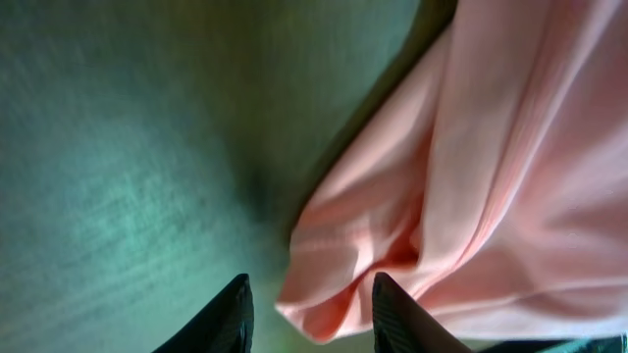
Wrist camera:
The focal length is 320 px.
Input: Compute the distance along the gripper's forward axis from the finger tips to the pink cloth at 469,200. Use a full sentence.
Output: To be level with the pink cloth at 469,200, the gripper must still advance 0.7 in.
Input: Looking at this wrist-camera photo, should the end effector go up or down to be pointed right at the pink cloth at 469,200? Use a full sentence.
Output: For the jaws to point directly at the pink cloth at 469,200, the camera frame direction is up.
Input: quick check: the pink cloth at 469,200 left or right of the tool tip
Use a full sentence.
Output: The lateral correction needed for the pink cloth at 469,200 is to the right.
